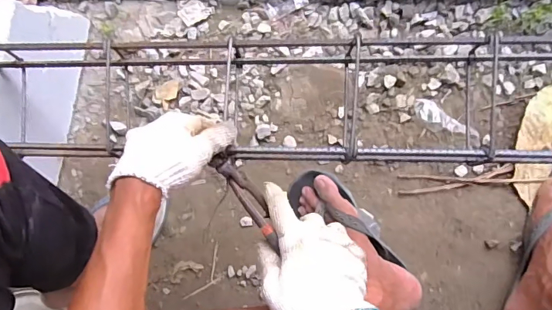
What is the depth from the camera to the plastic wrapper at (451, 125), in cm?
73.3
